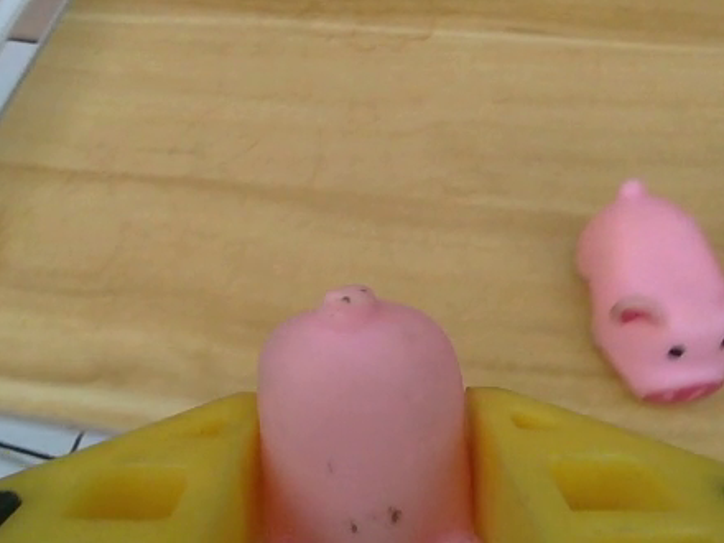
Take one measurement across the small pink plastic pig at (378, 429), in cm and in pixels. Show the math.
True size ≈ 2.6 cm
Endpoints: (260, 429), (466, 429)
Size in the image = 466 − 260 = 206 px
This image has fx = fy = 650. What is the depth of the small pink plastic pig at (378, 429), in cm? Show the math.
Depth = focal length × true size / size in the image = 650 × 2.6 / 206 = 8.2 cm
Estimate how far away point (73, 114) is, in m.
0.216
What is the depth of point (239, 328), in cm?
16.9
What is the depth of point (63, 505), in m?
0.062
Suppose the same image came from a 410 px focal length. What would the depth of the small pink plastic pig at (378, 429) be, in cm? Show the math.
Depth = focal length × true size / size in the image = 410 × 2.6 / 206 = 5.2 cm
